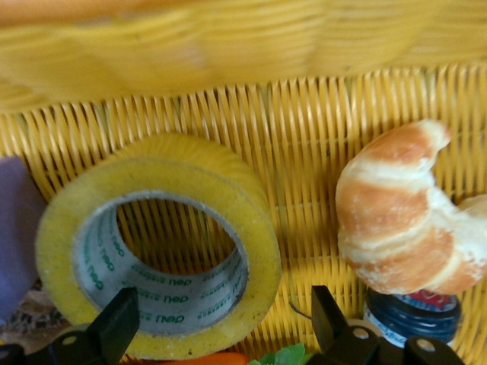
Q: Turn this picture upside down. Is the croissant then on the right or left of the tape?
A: left
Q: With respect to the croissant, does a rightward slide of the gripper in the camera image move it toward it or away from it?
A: toward it
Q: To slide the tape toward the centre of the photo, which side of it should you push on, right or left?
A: left
